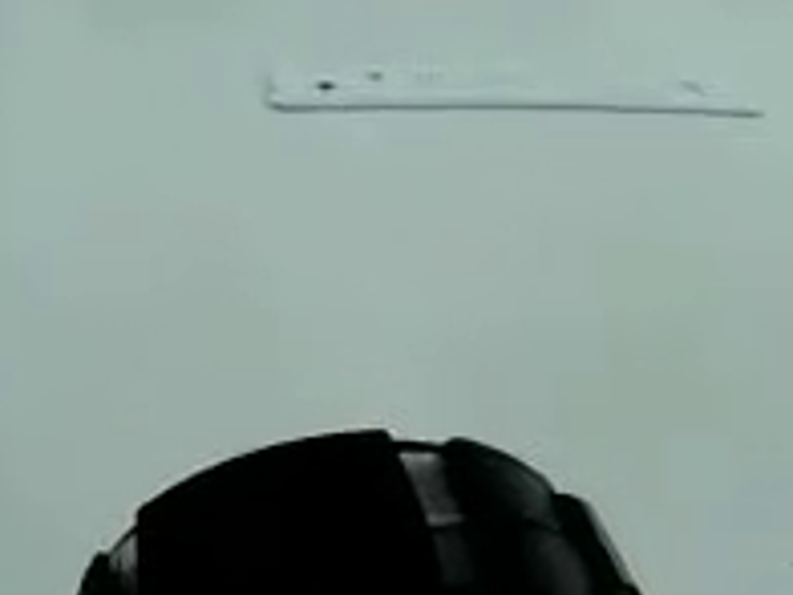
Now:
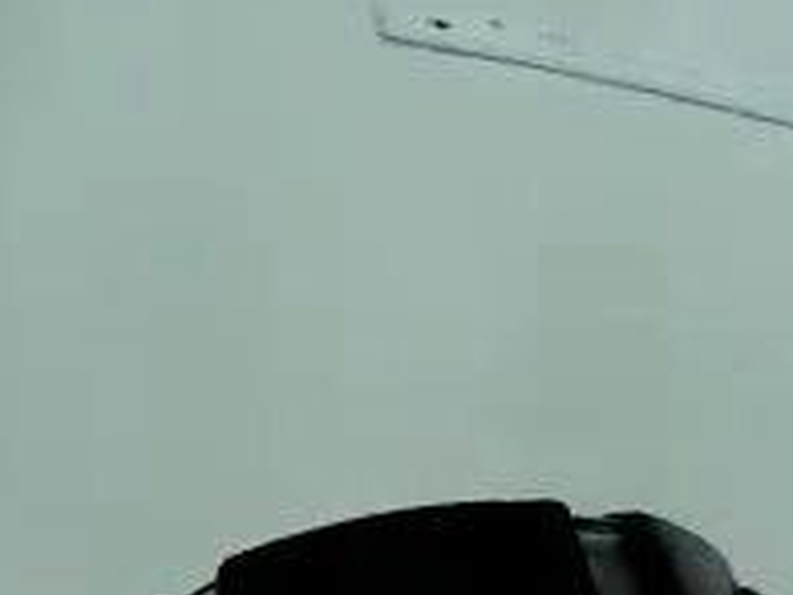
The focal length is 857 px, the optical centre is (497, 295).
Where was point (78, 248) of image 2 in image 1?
[26, 356]
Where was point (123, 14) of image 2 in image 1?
[39, 132]
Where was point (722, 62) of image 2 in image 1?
[622, 65]
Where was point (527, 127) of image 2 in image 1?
[435, 165]
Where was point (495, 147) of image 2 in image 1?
[405, 190]
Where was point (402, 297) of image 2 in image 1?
[331, 345]
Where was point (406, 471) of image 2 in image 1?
hidden
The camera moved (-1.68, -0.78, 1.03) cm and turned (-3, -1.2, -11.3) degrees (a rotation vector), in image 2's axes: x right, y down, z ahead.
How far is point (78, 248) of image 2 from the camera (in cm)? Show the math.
In image 1: (26, 356)
Lens distortion: too large to triangulate
Estimated depth ≈ 21.0 cm
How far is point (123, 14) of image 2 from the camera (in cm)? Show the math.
In image 1: (39, 132)
Lens distortion: too large to triangulate
Estimated depth ≈ 31.6 cm
